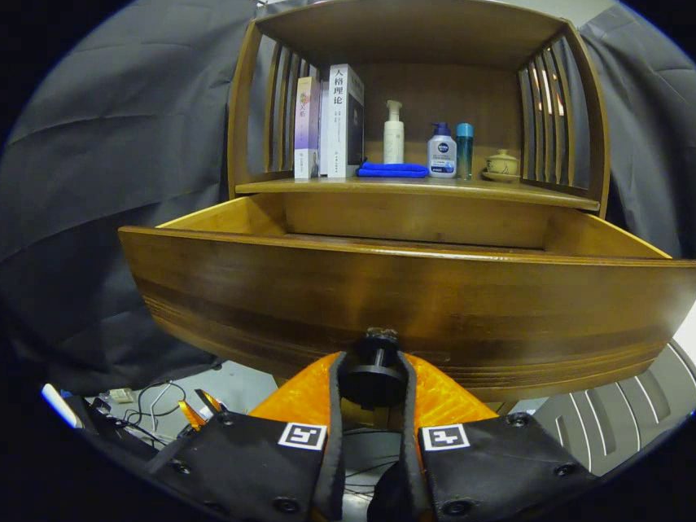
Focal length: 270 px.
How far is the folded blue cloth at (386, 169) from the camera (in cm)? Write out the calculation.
Actual size ≈ 13.4 cm
Edge pixels: (358, 169), (428, 171)
Apparent size = sqrt((428 - 358)^2 + (171 - 169)^2) = 70 px
Distance from the camera = focal length * actual size / apparent size = 270 * 13.4 / 70 = 51.7 cm
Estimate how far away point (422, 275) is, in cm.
13.0
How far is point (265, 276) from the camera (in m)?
0.147
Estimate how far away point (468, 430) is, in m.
0.062
